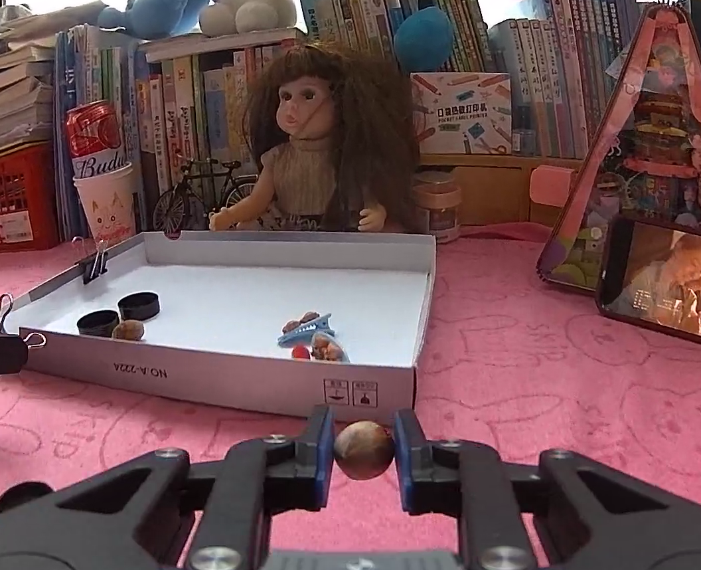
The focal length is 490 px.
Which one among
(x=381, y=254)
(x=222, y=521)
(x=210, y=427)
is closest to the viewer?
(x=222, y=521)

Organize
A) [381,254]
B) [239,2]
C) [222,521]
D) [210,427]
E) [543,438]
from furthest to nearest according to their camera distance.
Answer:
[239,2], [381,254], [210,427], [543,438], [222,521]

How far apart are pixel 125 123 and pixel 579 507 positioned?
0.68 meters

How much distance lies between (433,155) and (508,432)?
0.40 metres

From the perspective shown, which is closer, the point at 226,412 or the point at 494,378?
the point at 226,412

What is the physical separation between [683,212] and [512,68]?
29.6 centimetres

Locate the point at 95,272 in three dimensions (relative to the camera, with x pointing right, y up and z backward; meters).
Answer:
(-0.236, 0.013, -0.414)

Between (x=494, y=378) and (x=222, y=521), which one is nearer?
(x=222, y=521)

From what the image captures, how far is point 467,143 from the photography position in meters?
0.55

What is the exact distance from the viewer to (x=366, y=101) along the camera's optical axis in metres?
0.45

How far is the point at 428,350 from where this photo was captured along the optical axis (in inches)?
12.37

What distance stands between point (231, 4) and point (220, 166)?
230mm

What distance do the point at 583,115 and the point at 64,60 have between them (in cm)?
68.4

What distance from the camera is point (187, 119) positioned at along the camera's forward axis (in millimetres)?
601

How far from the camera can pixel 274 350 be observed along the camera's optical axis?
31.8 cm

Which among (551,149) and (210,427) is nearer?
(210,427)

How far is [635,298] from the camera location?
1.091 feet

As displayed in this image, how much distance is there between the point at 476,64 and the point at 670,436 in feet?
1.67

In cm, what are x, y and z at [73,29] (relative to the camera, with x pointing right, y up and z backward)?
(-37.3, 34.4, -52.3)

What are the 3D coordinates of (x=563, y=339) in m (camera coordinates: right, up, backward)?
(0.147, -0.037, -0.318)

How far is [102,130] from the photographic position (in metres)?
0.52

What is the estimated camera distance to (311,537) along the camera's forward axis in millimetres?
176

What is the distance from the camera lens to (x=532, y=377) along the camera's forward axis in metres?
0.28
